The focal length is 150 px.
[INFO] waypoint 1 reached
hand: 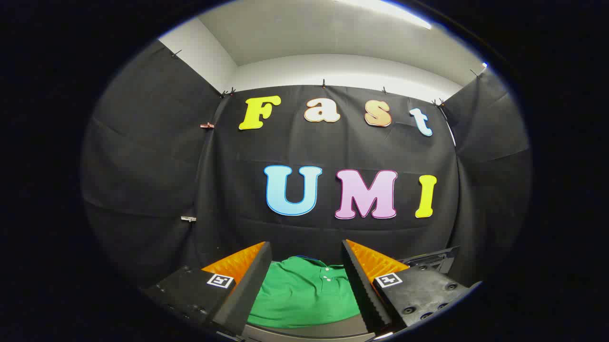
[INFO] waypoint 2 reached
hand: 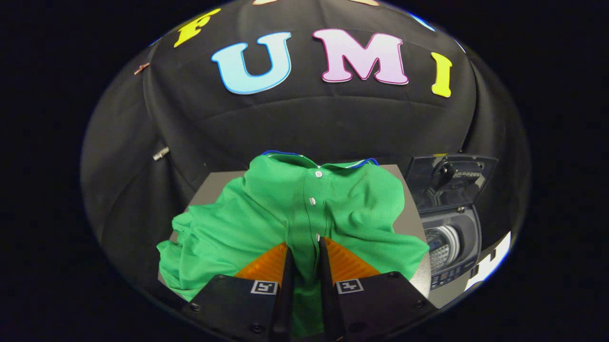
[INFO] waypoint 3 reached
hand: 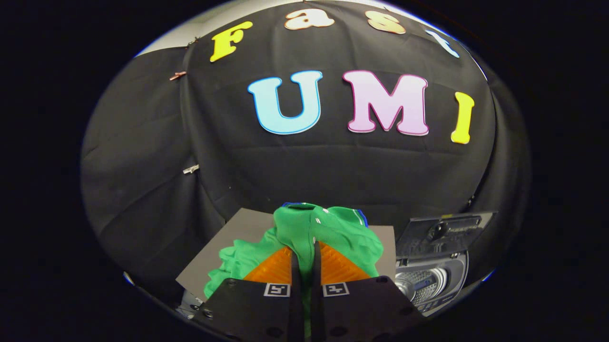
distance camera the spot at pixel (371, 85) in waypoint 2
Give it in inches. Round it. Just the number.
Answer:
19
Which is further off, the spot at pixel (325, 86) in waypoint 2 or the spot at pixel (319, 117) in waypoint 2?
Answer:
spot at pixel (319, 117) in waypoint 2
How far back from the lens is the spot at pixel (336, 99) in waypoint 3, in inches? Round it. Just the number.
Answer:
21
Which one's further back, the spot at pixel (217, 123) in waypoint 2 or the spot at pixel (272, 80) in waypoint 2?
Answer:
spot at pixel (217, 123) in waypoint 2
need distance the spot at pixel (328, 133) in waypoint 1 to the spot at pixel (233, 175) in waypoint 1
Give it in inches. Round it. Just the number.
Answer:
26
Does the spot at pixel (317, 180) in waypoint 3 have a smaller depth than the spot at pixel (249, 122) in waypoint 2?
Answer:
No.
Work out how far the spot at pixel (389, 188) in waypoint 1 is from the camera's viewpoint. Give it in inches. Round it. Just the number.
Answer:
31
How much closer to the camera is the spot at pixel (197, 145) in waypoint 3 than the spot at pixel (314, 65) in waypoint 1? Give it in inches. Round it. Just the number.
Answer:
16
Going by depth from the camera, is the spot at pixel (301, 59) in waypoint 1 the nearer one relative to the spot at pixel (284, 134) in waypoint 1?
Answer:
No.
